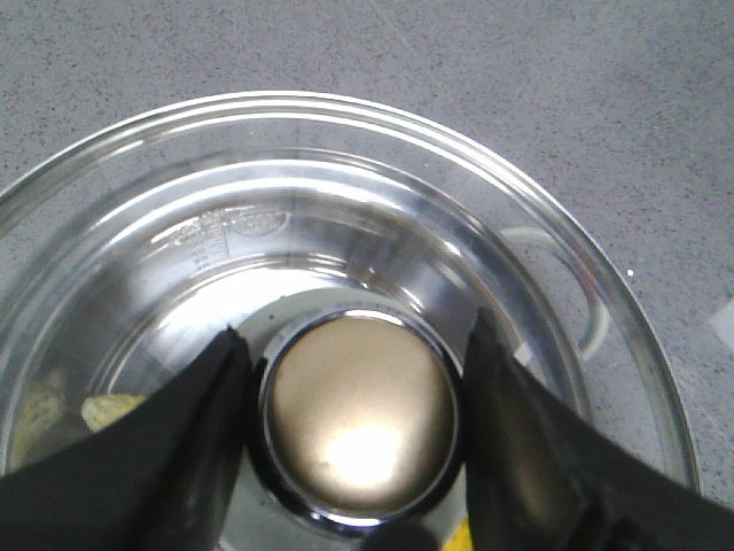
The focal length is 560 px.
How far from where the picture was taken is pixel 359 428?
0.103 meters

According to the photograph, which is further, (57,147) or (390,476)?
(57,147)

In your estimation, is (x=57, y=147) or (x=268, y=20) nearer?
(x=57, y=147)

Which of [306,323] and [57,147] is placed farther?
[57,147]

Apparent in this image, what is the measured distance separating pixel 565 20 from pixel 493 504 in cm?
52.2

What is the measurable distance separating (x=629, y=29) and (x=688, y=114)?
10.2cm

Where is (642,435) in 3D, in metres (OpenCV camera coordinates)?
(0.177, 0.119, 0.366)

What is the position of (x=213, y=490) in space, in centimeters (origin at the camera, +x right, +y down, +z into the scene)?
(-2.6, 4.0, 9.4)

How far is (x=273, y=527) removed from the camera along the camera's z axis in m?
0.107

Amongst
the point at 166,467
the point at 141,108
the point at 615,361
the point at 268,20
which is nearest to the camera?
the point at 166,467

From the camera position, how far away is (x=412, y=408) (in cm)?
10.6

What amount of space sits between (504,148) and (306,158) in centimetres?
25.0

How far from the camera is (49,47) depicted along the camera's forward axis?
42.8cm

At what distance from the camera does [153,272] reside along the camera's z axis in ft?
0.838

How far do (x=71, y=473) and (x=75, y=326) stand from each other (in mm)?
182

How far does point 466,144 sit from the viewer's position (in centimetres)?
19.8

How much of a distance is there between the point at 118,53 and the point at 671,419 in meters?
0.437

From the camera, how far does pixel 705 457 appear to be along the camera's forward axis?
36.5 cm

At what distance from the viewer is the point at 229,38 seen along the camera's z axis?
457mm

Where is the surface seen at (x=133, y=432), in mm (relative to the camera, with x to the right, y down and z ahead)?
(-32, 25, 77)

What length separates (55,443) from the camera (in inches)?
9.05

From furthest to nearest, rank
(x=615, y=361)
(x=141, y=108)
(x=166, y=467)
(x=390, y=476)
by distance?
1. (x=141, y=108)
2. (x=615, y=361)
3. (x=390, y=476)
4. (x=166, y=467)

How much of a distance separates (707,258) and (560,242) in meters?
0.303
